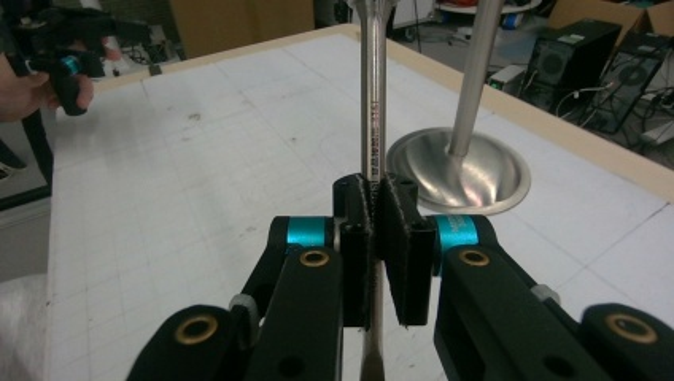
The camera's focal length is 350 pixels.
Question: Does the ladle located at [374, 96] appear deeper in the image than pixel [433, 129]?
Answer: No

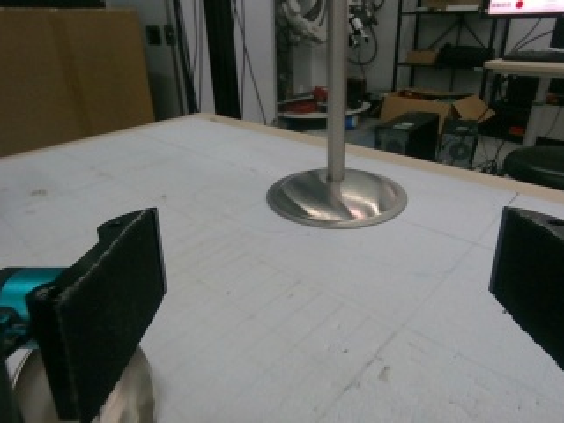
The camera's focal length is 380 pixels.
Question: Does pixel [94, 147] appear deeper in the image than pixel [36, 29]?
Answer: No

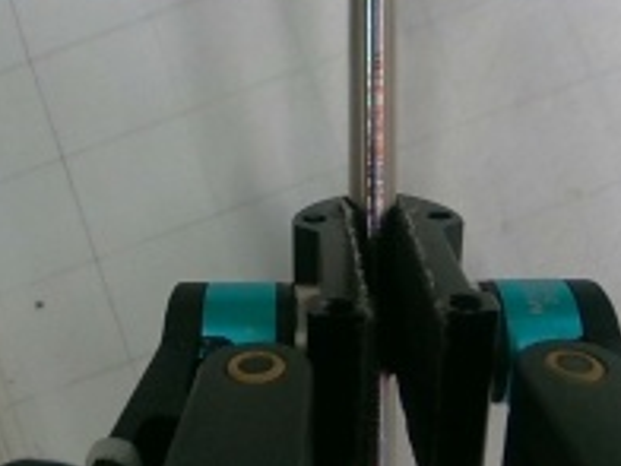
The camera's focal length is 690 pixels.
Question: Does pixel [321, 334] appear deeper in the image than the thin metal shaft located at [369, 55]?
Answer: No

